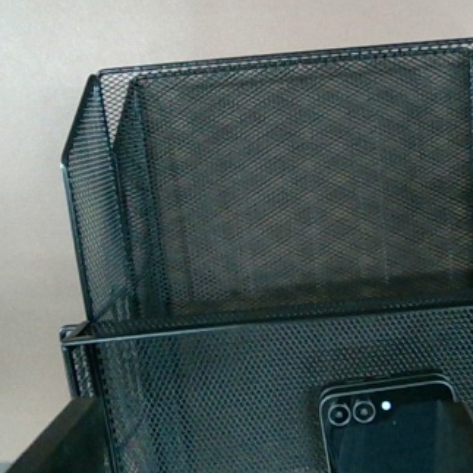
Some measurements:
Would moving the gripper 210 mm in its pointing direction leave it still before the small black phone? True or false?
False
Is the small black phone on the left or right of the gripper as seen in the photo? Use a full sentence.
To line up with the small black phone, the gripper must shift right.
Please report the up or down distance, in the wrist camera image, between the gripper's pointing line and the small black phone. Report lengths in mm. Use a full sentence.
The gripper's vertical error to the small black phone, expressed in its own frame, is 65 mm down.
